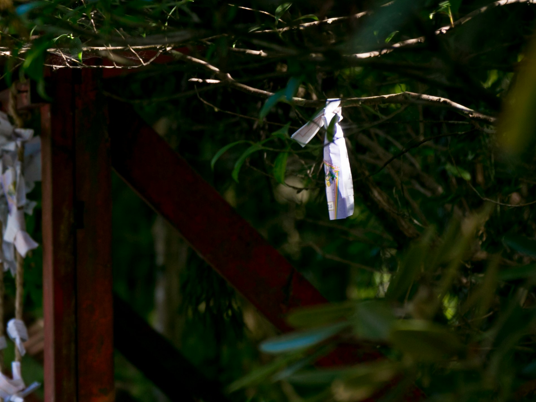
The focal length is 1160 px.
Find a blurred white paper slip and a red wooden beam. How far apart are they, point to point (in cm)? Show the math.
Blurred white paper slip: pixel (332, 158), depth ≈ 156.8 cm
Red wooden beam: pixel (214, 227), depth ≈ 188.2 cm
Gap across the image ≈ 15.8 cm
Depth gap = 188.2 - 156.8 = 31.4 cm
Total distance = sqrt(gap across the image^2 + depth gap^2) = sqrt(15.8^2 + 31.4^2) = 35.2 cm
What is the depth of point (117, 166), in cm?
187.1
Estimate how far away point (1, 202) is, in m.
1.973
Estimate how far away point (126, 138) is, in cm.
187.3
